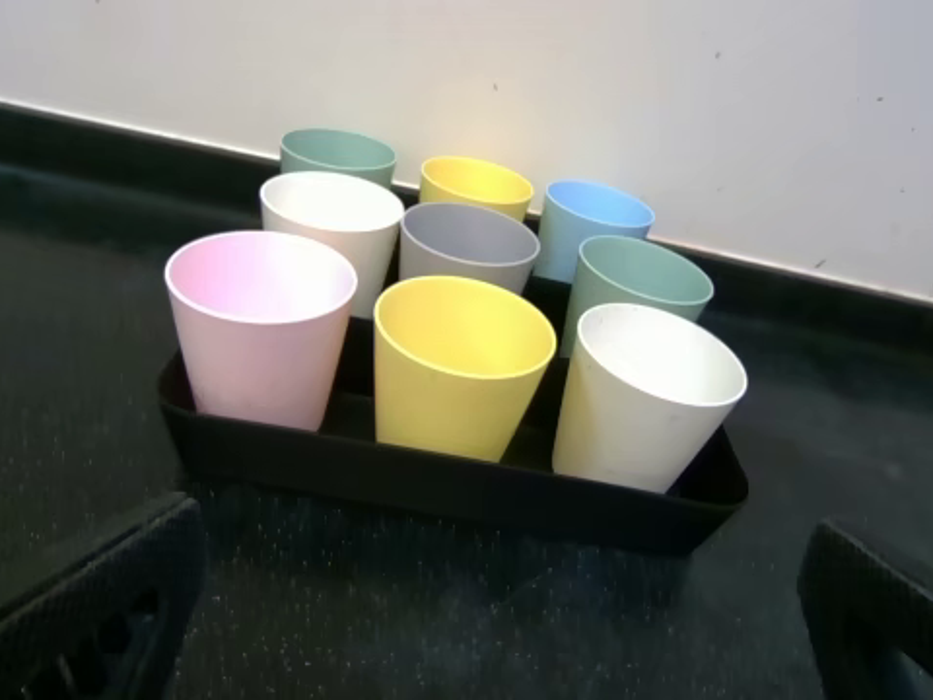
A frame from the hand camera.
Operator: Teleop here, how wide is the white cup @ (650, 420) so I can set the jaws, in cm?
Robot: 6.5 cm
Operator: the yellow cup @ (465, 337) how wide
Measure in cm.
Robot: 6.5 cm
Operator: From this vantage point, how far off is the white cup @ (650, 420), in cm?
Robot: 25.4 cm
